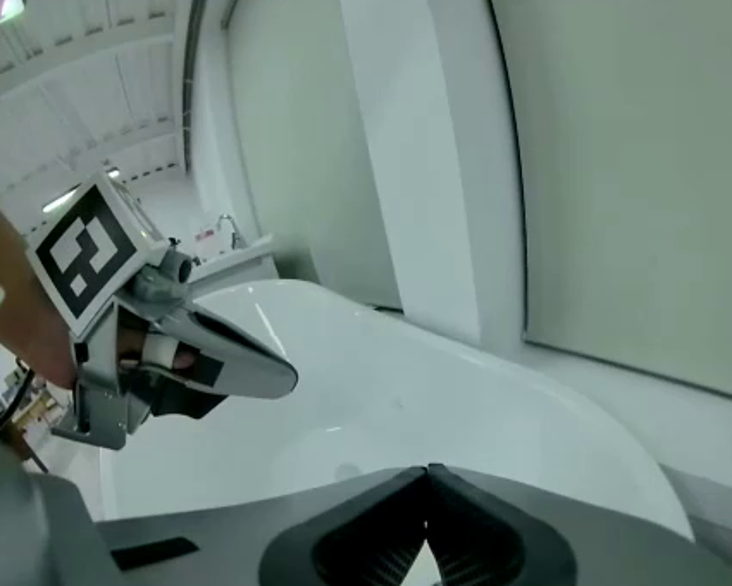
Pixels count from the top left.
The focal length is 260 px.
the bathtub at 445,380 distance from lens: 17.4 inches
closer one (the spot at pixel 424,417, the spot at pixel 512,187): the spot at pixel 512,187
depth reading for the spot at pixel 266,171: 57.8 inches
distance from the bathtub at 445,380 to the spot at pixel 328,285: 35.8 inches
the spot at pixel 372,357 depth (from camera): 24.7 inches
